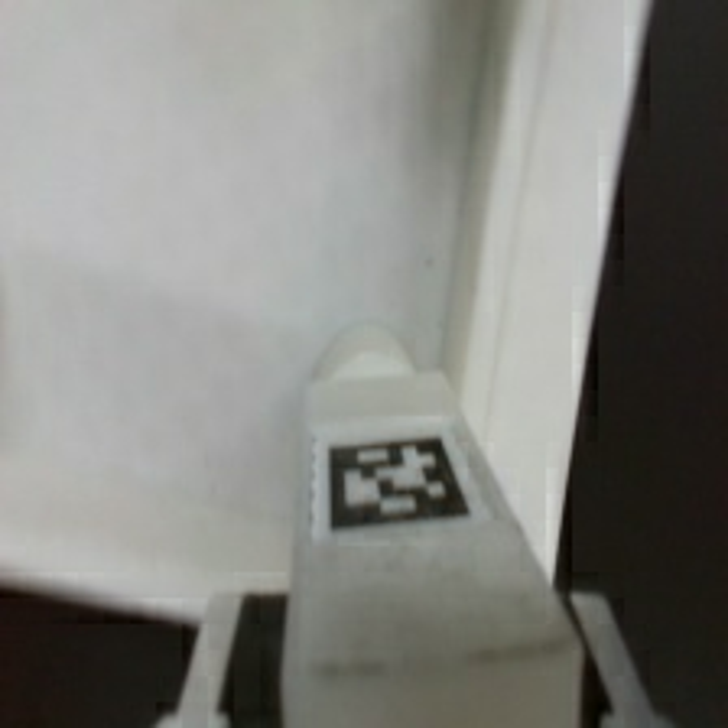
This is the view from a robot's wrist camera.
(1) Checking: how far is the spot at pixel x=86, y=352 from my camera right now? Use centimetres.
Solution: 13.7
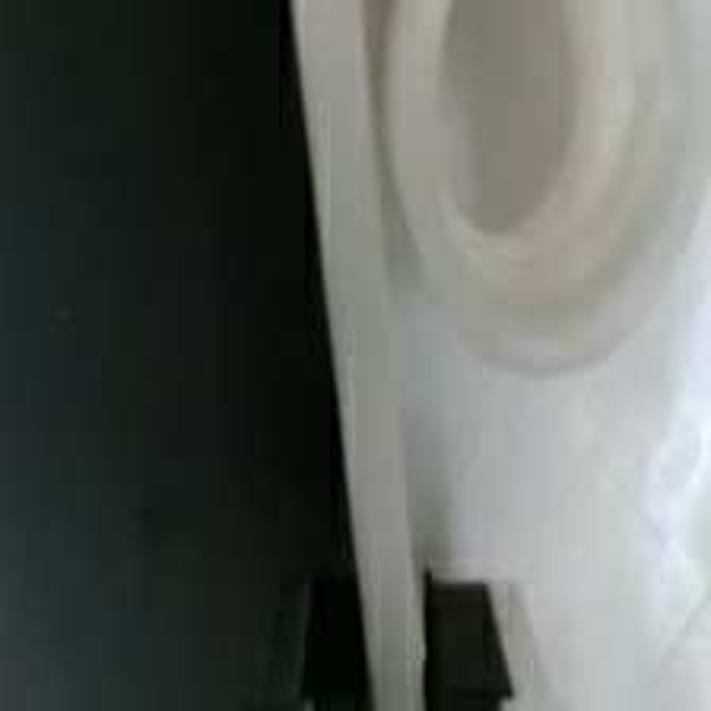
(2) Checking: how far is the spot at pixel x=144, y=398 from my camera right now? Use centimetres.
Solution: 10.4
